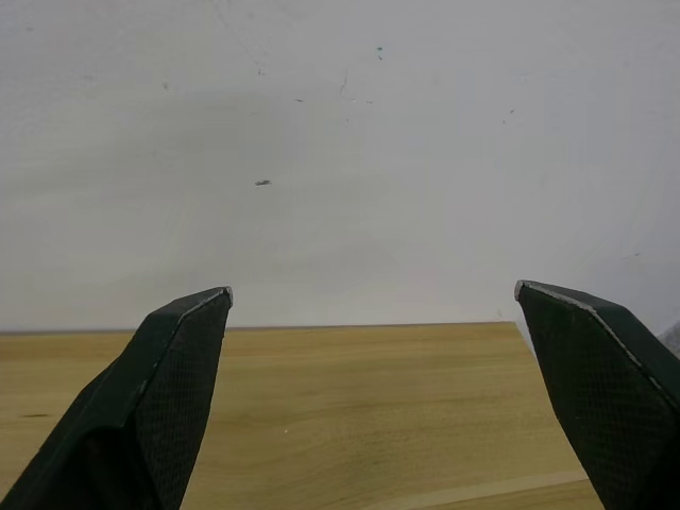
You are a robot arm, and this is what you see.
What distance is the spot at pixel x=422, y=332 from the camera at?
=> 10.1 inches
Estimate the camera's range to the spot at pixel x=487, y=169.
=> 7.2 inches
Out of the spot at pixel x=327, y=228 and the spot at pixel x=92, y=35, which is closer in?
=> The spot at pixel x=92, y=35
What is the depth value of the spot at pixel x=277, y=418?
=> 7.7 inches
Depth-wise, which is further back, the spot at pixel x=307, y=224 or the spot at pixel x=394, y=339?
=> The spot at pixel x=394, y=339
